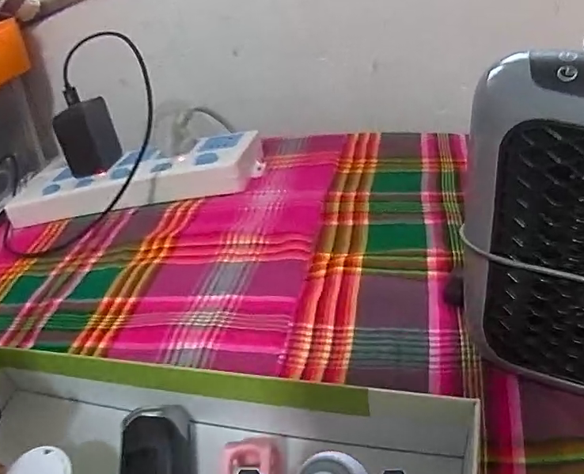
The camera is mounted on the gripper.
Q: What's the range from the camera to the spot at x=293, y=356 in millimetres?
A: 221
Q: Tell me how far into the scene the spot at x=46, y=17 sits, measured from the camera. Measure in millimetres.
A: 526
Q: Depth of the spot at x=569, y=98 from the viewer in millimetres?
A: 124
